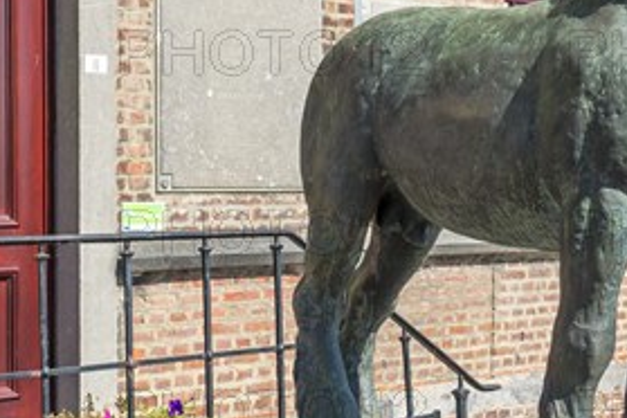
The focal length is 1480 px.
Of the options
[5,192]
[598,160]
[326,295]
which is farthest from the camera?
[5,192]

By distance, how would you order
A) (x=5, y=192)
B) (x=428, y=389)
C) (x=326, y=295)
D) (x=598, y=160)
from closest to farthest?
1. (x=598, y=160)
2. (x=326, y=295)
3. (x=5, y=192)
4. (x=428, y=389)

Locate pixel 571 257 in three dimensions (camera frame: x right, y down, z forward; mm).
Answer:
(732, 137, 4196)

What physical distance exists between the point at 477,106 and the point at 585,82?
1.44 ft

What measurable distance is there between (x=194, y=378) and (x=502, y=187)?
150 inches

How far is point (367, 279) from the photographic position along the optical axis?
5.21m

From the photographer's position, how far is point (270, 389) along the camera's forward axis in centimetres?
826

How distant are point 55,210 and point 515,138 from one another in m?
3.76

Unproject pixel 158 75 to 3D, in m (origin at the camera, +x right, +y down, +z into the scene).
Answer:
(-0.81, -0.70, 7.72)

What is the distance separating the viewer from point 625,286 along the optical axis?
10081 mm

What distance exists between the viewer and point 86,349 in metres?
7.48

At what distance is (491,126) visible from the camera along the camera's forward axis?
14.6ft

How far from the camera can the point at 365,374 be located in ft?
17.3

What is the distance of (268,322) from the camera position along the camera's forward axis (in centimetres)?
821

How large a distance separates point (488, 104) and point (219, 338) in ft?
12.6

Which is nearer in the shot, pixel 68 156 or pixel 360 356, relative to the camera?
pixel 360 356

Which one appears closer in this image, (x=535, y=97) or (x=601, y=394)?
(x=535, y=97)

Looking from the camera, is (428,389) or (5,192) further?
(428,389)

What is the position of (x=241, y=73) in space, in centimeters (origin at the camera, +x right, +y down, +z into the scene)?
(-39, -74, 803)

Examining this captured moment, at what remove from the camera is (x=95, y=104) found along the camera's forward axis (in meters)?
7.46

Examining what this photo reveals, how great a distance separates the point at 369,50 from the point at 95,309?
306 cm

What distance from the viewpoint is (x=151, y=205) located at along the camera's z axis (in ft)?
25.4

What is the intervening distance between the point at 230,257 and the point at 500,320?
7.25 ft
